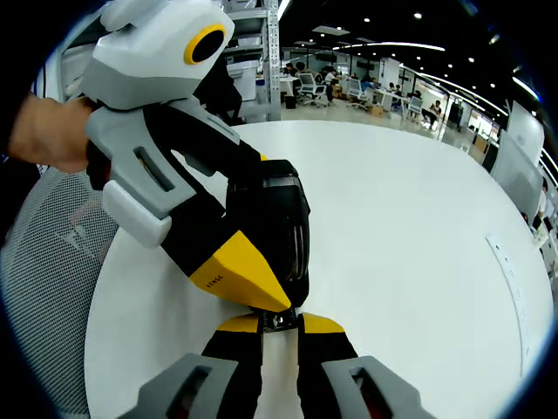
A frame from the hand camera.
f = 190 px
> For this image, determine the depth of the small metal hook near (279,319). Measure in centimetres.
Roughly 11.4 centimetres
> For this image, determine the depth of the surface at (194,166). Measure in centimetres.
Roughly 14.2 centimetres
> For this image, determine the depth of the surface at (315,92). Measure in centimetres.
Roughly 355.2 centimetres
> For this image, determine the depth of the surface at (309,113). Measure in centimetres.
Roughly 316.4 centimetres
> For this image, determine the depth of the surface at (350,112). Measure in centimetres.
Roughly 338.7 centimetres
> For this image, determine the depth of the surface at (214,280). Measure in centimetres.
Roughly 7.1 centimetres
